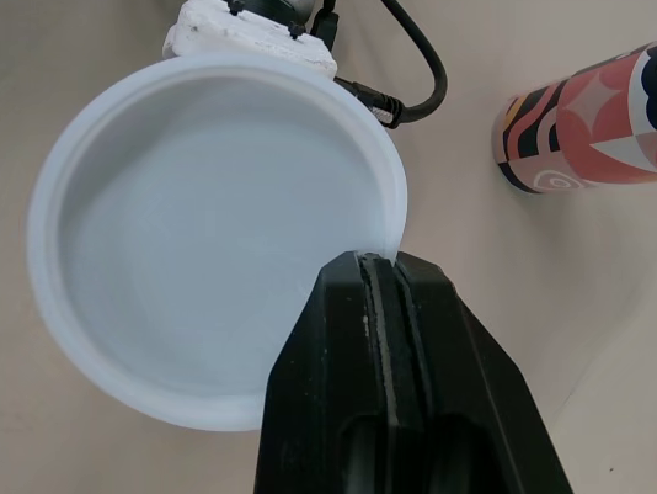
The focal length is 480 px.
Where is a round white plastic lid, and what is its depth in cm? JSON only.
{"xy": [198, 194], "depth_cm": 10.1}
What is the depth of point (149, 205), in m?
0.10
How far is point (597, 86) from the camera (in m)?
0.22
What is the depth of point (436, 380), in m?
0.06
